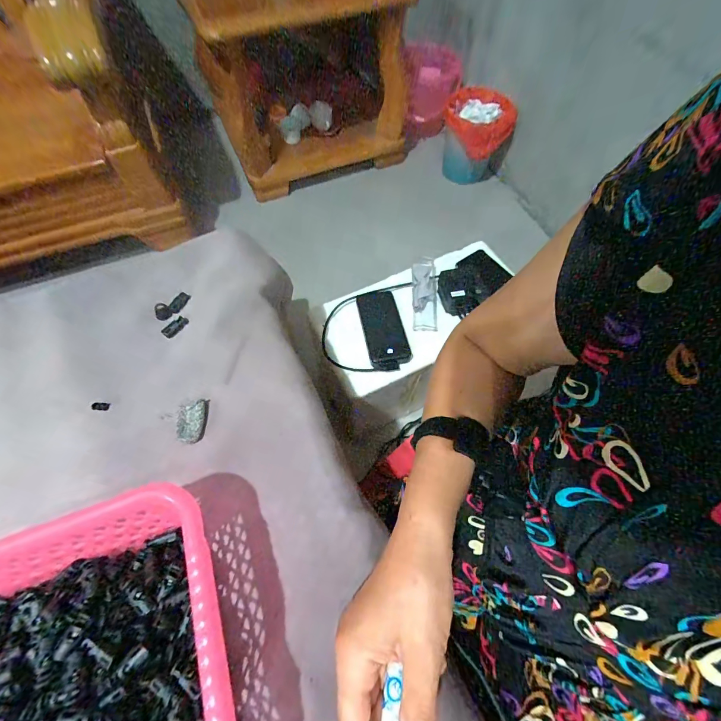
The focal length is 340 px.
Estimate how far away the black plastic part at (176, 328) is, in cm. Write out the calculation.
Edges: (164, 336), (186, 317)
Actual span ≈ 3.2 cm
Span in the image = √((186 - 164)² + (336 - 317)²) = 29 px
Distance = focal length · actual span / span in the image = 340 · 3.2 / 29 = 37.5 cm
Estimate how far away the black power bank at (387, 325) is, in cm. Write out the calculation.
Edges: (374, 291), (393, 370)
Actual span ≈ 15.5 cm
Span in the image = √((393 - 374)² + (370 - 291)²) = 81 px
Distance = focal length · actual span / span in the image = 340 · 15.5 / 81 = 65.1 cm
